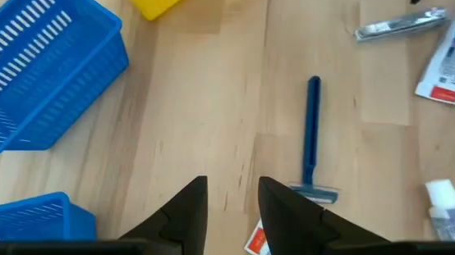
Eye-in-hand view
Operator: Which direction in the picture, left or right, would the razor located at (311, 133) travel if it were pushed directly away from the gripper? Return JSON.
Robot: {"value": "right"}
Operator: Treating the image as a 2D array with row 0 at the bottom, is the razor located at (311, 133) in a higher-numbered row than the white-and-red tube located at (255, 241)? Return JSON.
Robot: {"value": "yes"}
